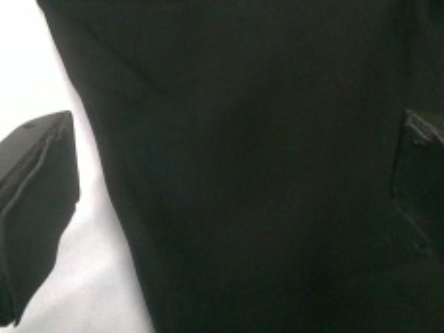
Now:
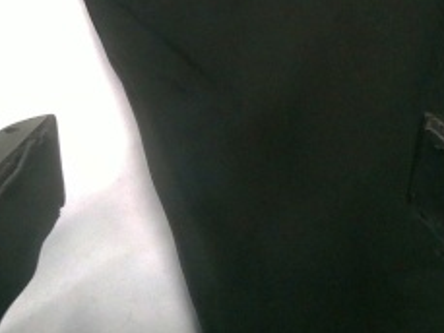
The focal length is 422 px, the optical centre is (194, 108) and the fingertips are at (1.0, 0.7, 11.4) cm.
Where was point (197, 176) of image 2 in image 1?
[152, 187]
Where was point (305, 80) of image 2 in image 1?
[258, 94]
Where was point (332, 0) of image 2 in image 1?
[285, 18]
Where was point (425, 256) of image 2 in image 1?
[381, 256]
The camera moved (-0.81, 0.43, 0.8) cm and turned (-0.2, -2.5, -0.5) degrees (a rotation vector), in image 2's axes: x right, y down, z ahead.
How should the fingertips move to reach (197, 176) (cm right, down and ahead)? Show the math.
Match in image 1: (152, 187)
Lens distortion: small
Corrected for the turn = (152, 187) rotated by (0.2, 2.5, 0.5) degrees = (170, 185)
Disparity in x = 170 − 197 = -27 px
Pixels from centre = 170 − 194 = -24 px
Depth = (focal length × move right − pixels from centre × move ahead) / disparity = (422 × (-0.81) − (-24) × 0.8) / (-27) = (-341.82 − (-19.2)) / (-27) = -322.62 / (-27) = 11.9 cm
Right of the camera = (x − centre x) × depth / focal length = (197 − 194) × 11.9 / 422 = 0.1 cm
Down from the camera = (y − centre y) × depth / focal length = (176 − 108) × 11.9 / 422 = 1.9 cm
From the fingertips = (right, down, depth) − fingertips = (0.1, 1.9, 11.9) − (1.0, 0.7, 11.4) = (-0.9, 1.2, 0.5) cm
Would the fingertips close on that exact spot? maybe
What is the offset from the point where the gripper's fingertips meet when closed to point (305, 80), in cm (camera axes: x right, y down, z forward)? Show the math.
Match in image 1: (258, 94)
Lens distortion: small
Corrected for the turn = (258, 94) rotated by (0.2, 2.5, 0.5) degrees = (277, 93)
Disparity in x = 277 − 305 = -28 px
Pixels from centre = 277 − 194 = 83 px
Depth = (focal length × move right − pixels from centre × move ahead) / disparity = (422 × (-0.81) − 83 × 0.8) / (-28) = (-341.82 − 66.4) / (-28) = -408.22 / (-28) = 14.6 cm
Right of the camera = (x − centre x) × depth / focal length = (305 − 194) × 14.6 / 422 = 3.8 cm
Down from the camera = (y − centre y) × depth / focal length = (80 − 108) × 14.6 / 422 = -1.0 cm
From the fingertips = (right, down, depth) − fingertips = (3.8, -1.0, 14.6) − (1.0, 0.7, 11.4) = (2.8, -1.7, 3.2) cm
Would the fingertips close on that exact spot? no
